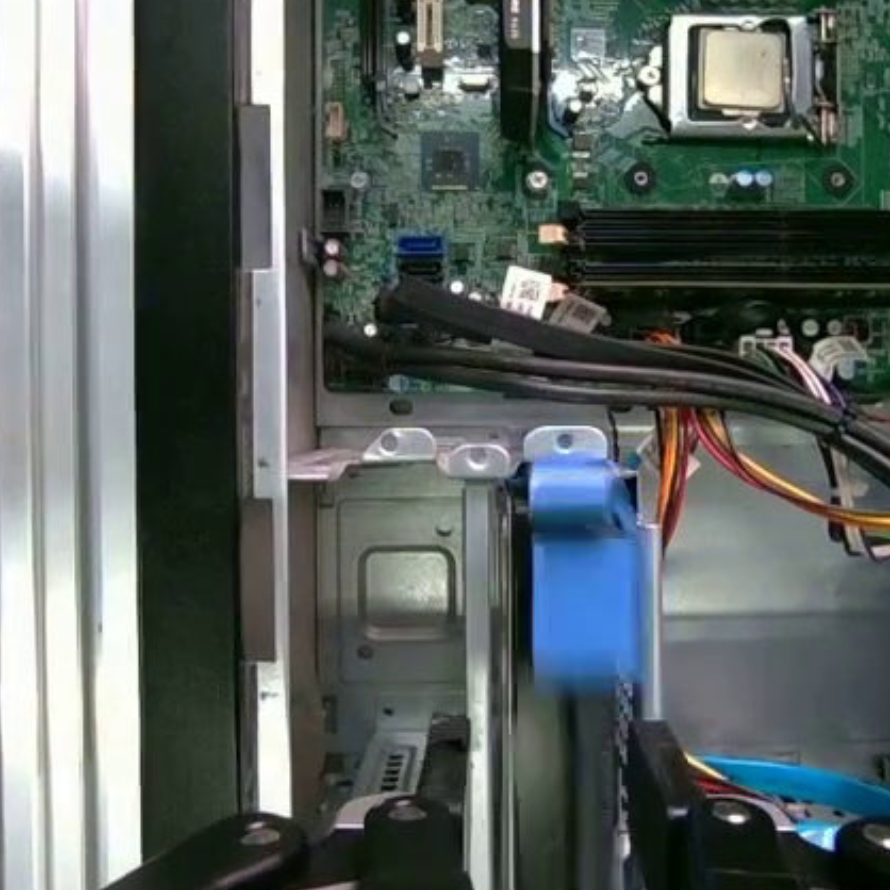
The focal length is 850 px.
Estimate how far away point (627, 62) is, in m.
0.314
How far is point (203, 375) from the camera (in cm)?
15.6
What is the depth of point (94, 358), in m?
0.328
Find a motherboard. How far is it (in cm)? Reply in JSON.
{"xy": [669, 71], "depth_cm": 31.0}
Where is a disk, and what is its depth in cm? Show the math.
Position in the image: (582, 563)
Edges: (581, 452), (590, 684)
Span in the image = sqrt((590 - 581)^2 + (684 - 452)^2) = 232 px
Actual span: about 4.6 cm
Depth = focal length * actual span / span in the image = 850 * 4.6 / 232 = 16.9 cm
